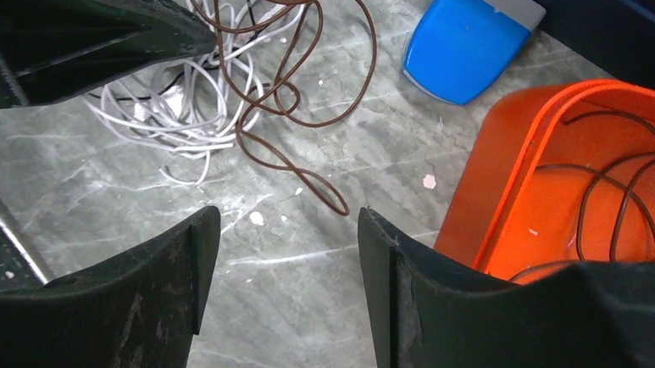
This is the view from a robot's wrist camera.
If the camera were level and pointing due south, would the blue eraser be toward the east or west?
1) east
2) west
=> 2
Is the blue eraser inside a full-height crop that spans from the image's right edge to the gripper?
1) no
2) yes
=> 2
